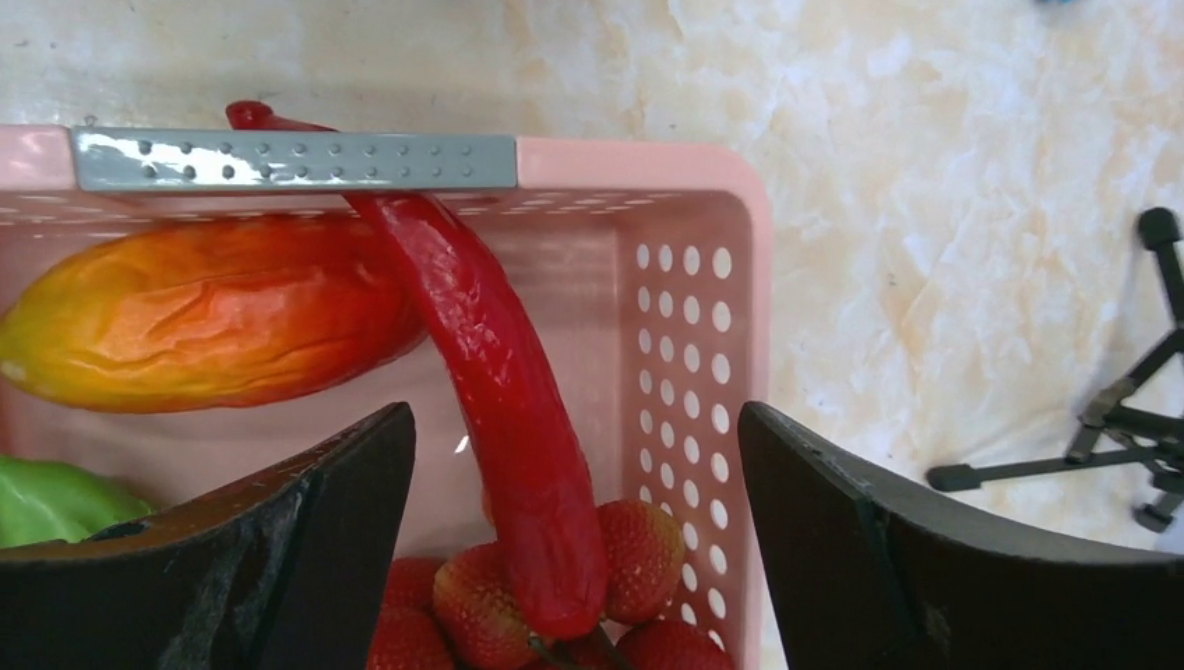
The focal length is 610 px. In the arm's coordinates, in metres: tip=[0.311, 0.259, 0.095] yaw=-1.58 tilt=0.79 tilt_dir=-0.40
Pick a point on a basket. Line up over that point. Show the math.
Basket: at (634, 257)
Spot straight below the gripper: (567, 415)
Gap right in the picture ≈ 0.045 m
Gap up in the picture ≈ 0.038 m
Picture right, in the arm's axes = (cos(yaw), sin(yaw)) = (cos(-1.58), sin(-1.58)) = (-0.009, -1.000)
Picture up, in the arm's axes = (-sin(yaw), cos(yaw)) = (1.000, -0.009)
Move = gap right × picture right + gap up × picture up = 0.045 × (-0.009, -1.000) + 0.038 × (1.000, -0.009) = (0.038, -0.045) m
New position = tip + move = (0.311, 0.259) + (0.038, -0.045) = (0.349, 0.214) m
Distance to move = √(0.038² + (-0.045)²) = 0.059 m
Already lined up (within 0.02 m)? 0.059 ≥ 0.02, so no
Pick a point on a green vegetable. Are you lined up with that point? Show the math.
Green vegetable: at (63, 503)
Spot straight below the gripper: (567, 415)
Gap right in the picture ≈ -0.121 m
Gap up in the picture ≈ -0.023 m
Picture right, in the arm's axes = (cos(yaw), sin(yaw)) = (cos(-1.58), sin(-1.58)) = (-0.009, -1.000)
Picture up, in the arm's axes = (-sin(yaw), cos(yaw)) = (1.000, -0.009)
Move = gap right × picture right + gap up × picture up = -0.121 × (-0.009, -1.000) + (-0.023) × (1.000, -0.009) = (-0.022, 0.121) m
New position = tip + move = (0.311, 0.259) + (-0.022, 0.121) = (0.289, 0.380) m
Distance to move = √((-0.022)² + 0.121²) = 0.123 m
Lined up (within 0.02 m)? 0.123 ≥ 0.02, so no
